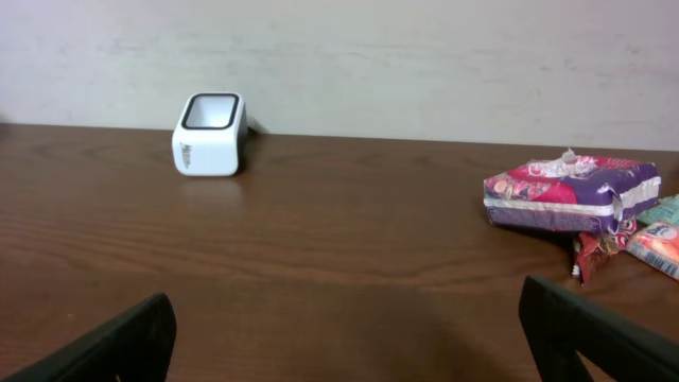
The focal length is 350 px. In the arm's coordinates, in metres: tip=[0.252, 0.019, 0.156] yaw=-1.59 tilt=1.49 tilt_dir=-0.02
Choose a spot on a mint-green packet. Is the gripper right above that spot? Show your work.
Mint-green packet: pixel (665, 211)
Spot straight below the gripper: below the picture
Error right in the picture ~ 0.348 m
Error up in the picture ~ 0.242 m
Picture right, in the arm's axes = (cos(yaw), sin(yaw)) = (cos(-1.59), sin(-1.59)) = (-0.019, -1.000)
Picture up, in the arm's axes = (-sin(yaw), cos(yaw)) = (1.000, -0.019)
Move = error right * picture right + error up * picture up = 0.348 * (-0.019, -1.000) + 0.242 * (1.000, -0.019) = (0.235, -0.353) m
New position = tip + move = (0.252, 0.019) + (0.235, -0.353) = (0.487, -0.334) m
Length of the move = sqrt(0.235**2 + (-0.353)**2) = 0.424 m
Lined up (within 0.02 m)? 0.424 >= 0.02, so no
